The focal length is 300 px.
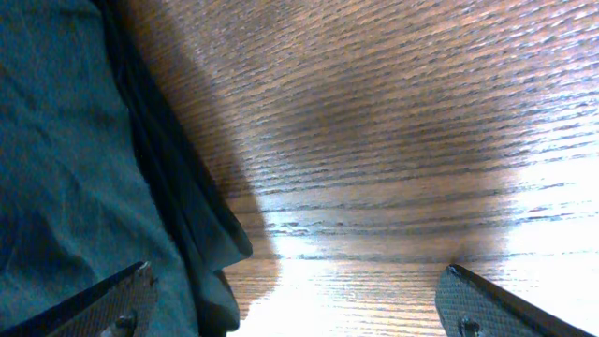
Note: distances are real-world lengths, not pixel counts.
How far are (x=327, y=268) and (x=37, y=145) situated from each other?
15.8 centimetres

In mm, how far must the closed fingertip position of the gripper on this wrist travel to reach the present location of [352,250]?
25

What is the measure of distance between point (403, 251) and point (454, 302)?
0.021m

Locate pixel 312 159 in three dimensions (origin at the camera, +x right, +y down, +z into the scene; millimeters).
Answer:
(5, -3, 106)

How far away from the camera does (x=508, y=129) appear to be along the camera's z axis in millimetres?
81

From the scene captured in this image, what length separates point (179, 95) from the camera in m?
0.123

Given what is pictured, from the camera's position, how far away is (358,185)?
0.334 feet

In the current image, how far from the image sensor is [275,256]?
0.124m

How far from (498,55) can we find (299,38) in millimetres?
56

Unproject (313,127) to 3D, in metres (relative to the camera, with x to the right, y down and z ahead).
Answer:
(0.006, -0.013, 0.103)

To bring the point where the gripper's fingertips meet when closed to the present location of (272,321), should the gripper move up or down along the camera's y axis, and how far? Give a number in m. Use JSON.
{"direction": "down", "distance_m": 0.034}

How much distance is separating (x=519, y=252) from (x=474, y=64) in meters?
0.055

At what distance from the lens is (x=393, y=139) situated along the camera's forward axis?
9.3cm

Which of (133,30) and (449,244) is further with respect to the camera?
(133,30)

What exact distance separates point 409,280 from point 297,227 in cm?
4.3

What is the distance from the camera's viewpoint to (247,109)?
0.367ft

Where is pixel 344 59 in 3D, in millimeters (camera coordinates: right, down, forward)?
(15, -33, 93)

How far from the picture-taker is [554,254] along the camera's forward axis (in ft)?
0.274

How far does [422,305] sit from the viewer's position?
0.103 metres

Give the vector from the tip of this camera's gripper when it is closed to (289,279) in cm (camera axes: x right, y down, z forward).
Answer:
(-0.3, 1.1, 2.9)

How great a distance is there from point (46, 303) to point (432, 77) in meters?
0.239

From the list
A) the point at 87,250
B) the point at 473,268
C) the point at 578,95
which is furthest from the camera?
the point at 87,250

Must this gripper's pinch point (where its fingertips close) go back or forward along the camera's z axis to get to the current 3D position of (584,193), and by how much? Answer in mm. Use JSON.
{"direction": "back", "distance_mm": 17}

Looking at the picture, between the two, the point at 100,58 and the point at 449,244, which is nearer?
the point at 449,244

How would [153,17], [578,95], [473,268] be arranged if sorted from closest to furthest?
[578,95] < [473,268] < [153,17]

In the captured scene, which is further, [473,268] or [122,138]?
[122,138]

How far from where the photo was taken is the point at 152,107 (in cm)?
12.8
